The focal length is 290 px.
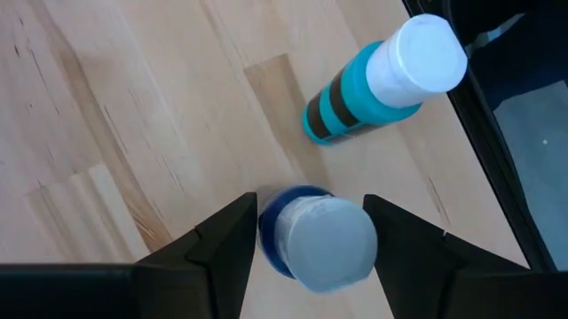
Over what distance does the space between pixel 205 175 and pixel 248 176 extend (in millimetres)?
25

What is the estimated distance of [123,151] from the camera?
6.39 inches

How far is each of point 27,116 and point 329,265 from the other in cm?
17.5

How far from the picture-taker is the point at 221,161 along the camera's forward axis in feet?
0.572

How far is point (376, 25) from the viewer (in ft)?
0.688

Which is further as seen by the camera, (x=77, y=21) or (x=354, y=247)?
(x=77, y=21)

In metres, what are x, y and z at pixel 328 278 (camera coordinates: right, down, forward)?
(0.012, 0.034, 0.082)

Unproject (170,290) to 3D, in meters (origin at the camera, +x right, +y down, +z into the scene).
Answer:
(-0.017, 0.019, 0.042)

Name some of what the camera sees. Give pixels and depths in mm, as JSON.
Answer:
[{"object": "teal bottle", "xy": [372, 84], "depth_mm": 108}, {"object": "dark blue bottle", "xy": [319, 244], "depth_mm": 83}]

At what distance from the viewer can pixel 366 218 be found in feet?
0.280

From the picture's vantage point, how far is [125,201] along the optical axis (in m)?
0.160

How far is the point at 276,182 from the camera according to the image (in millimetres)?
181

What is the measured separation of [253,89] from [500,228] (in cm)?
21.3

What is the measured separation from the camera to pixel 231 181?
175mm

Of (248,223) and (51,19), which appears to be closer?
(248,223)

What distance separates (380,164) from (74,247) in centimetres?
19.0

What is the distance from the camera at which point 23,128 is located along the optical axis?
0.152 metres

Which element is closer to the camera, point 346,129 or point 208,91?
point 346,129
